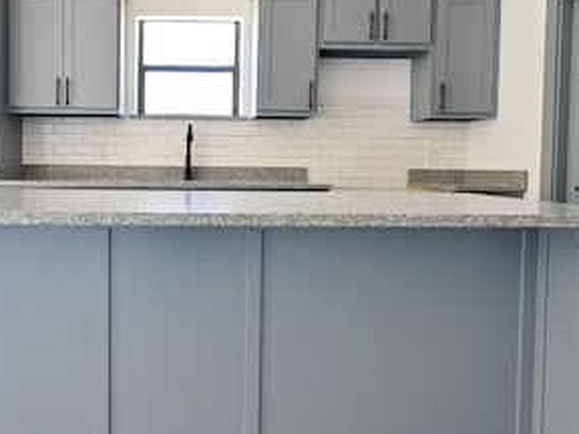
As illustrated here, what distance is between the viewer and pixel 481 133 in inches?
182

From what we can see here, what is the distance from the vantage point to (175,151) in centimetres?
434

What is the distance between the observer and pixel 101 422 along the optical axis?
178 cm

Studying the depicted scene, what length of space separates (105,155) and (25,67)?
0.87 meters

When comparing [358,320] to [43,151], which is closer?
[358,320]

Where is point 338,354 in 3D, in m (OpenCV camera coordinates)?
(0.14, 0.42, 1.92)

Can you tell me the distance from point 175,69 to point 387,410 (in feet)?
10.2

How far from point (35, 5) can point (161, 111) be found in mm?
1162

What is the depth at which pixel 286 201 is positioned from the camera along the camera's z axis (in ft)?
5.84

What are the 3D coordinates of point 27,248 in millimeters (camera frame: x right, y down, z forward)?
(-794, 96, 1685)

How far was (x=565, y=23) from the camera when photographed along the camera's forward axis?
375 centimetres

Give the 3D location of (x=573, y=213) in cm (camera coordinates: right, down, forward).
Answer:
(71, -2, 169)

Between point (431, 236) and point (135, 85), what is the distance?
2969mm

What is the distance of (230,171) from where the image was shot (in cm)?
442

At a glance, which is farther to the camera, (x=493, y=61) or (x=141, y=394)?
(x=493, y=61)

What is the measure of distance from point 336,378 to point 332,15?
283cm

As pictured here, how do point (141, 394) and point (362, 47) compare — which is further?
point (362, 47)

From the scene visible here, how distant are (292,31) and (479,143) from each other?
1636mm

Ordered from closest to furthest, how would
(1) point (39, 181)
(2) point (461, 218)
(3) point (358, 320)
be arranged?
(2) point (461, 218)
(3) point (358, 320)
(1) point (39, 181)

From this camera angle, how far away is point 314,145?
4541 millimetres

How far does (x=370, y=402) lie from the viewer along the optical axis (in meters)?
1.96

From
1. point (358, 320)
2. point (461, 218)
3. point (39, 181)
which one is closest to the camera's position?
point (461, 218)

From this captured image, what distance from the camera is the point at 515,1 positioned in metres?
4.17
